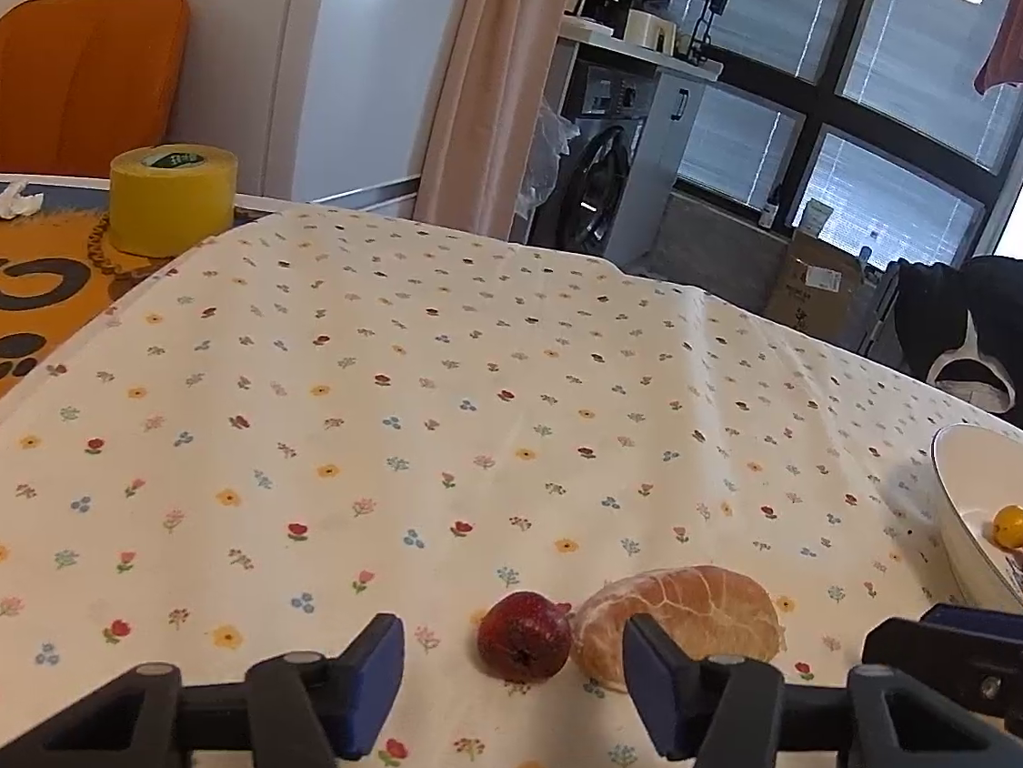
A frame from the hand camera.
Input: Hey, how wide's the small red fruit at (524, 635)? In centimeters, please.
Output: 2.6 centimeters
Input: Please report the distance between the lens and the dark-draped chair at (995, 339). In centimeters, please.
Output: 97.6 centimeters
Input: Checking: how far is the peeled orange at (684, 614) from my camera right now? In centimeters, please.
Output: 19.3 centimeters
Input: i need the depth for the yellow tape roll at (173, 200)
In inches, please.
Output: 12.7 inches
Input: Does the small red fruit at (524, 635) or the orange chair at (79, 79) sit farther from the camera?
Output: The orange chair
